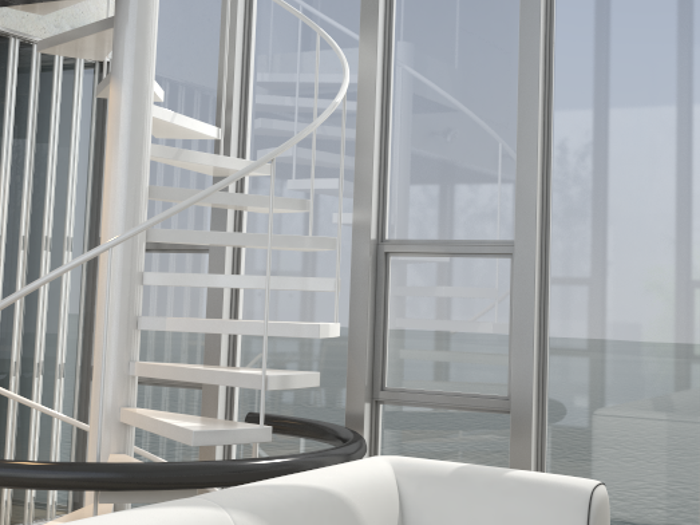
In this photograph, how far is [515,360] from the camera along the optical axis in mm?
5784

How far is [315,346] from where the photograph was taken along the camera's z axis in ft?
21.2

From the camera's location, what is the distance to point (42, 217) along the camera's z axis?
6.77m

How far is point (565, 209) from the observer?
5.81 metres

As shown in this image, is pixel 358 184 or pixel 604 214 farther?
pixel 358 184

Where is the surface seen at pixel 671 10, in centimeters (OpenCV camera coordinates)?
(154, -121, 559)

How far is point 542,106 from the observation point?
19.1 ft

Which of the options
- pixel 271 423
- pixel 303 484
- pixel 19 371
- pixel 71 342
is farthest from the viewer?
pixel 71 342

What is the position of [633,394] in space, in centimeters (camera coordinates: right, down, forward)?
(134, 62, 561)

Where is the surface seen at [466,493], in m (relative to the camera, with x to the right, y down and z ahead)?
(0.42, 0.82, 4.32)

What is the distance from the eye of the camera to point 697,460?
546cm

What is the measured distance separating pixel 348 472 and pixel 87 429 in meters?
2.50

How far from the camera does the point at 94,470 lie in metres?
4.28

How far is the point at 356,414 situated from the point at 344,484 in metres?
2.07

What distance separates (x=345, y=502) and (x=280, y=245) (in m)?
1.81

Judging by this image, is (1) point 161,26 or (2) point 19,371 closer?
(2) point 19,371

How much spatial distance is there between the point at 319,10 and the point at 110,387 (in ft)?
8.13

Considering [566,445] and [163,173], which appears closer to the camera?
[566,445]

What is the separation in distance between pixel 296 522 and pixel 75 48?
128 inches

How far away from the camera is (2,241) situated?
6.49m

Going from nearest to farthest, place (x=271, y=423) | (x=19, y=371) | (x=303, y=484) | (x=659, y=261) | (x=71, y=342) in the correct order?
(x=303, y=484), (x=659, y=261), (x=271, y=423), (x=19, y=371), (x=71, y=342)

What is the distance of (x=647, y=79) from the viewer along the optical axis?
5.63m

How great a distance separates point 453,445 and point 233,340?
143 cm
